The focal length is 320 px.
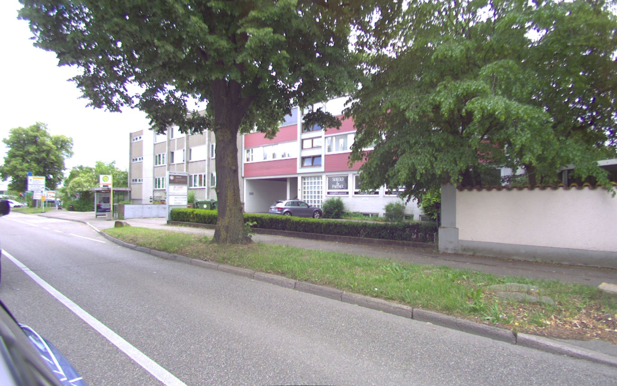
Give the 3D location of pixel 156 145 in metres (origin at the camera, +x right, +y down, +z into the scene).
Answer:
(-20.99, -6.51, 45.86)

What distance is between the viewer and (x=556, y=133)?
6.48m

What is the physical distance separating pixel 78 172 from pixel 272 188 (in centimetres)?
3416

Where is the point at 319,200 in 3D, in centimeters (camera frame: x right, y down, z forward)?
(133, 76, 2766)

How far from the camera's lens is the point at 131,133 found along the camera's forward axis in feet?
170

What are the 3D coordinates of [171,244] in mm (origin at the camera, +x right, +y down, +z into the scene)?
(-3961, 1526, 9632)

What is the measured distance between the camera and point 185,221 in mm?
18526

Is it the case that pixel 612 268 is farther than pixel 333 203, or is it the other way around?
pixel 333 203

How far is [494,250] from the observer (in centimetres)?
806

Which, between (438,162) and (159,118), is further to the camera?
(159,118)

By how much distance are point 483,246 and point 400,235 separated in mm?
2474

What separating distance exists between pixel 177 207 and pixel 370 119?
46.9ft

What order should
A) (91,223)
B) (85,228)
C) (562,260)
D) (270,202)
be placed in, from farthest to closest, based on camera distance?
(270,202), (91,223), (85,228), (562,260)

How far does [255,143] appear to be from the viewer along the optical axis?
32.8 meters

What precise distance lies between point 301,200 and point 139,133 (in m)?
34.7

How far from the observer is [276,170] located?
30.6m

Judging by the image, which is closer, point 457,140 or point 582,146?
point 582,146

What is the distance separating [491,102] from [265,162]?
26.6 meters

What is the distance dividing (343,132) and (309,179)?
520 cm

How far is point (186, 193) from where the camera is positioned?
66.9ft

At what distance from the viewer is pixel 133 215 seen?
25243mm

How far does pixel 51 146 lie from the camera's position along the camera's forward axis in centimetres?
5368

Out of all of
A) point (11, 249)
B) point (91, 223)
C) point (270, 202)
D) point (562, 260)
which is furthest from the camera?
point (270, 202)
